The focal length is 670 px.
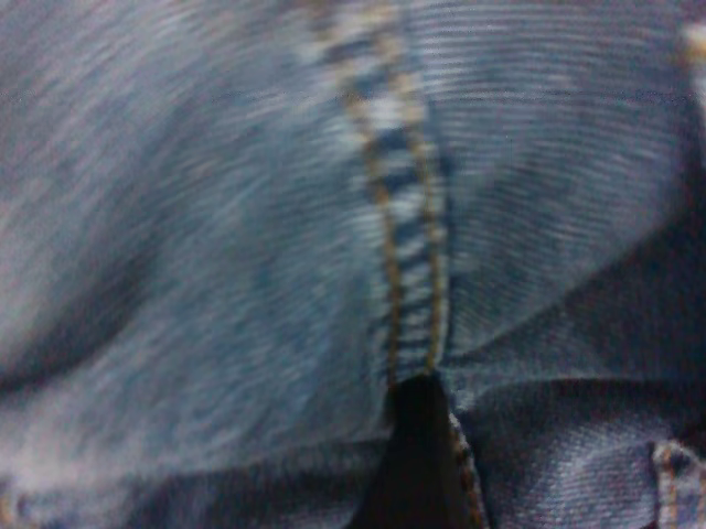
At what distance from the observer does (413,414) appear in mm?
110

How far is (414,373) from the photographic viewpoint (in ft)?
0.398

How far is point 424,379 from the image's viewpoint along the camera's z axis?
0.122 meters

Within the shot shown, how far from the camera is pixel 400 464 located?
95 mm

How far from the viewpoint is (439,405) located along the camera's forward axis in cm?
11.2

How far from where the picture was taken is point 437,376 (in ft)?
0.401
